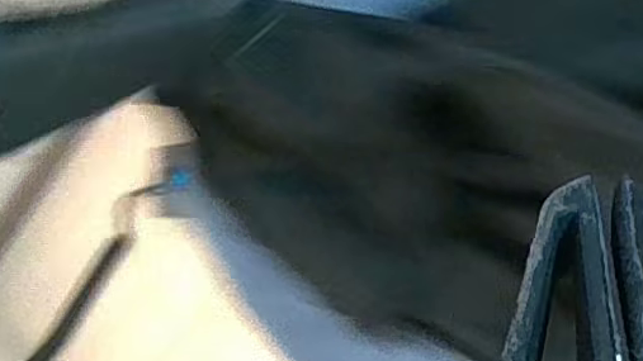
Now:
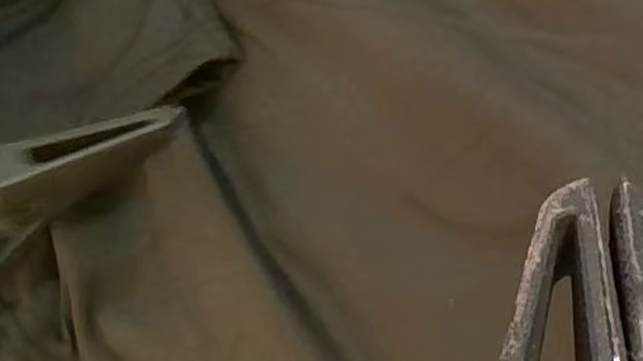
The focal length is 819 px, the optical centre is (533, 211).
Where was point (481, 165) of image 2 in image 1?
out of view
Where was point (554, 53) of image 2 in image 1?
out of view
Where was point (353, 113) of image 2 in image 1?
out of view
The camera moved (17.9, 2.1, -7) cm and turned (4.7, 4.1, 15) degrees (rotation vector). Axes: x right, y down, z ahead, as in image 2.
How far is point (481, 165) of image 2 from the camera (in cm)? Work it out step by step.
Same point in image 1: out of view, so can't triangulate
Depth ≈ 30.4 cm
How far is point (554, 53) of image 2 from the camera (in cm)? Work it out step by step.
Same point in image 1: out of view, so can't triangulate
Depth ≈ 30.0 cm
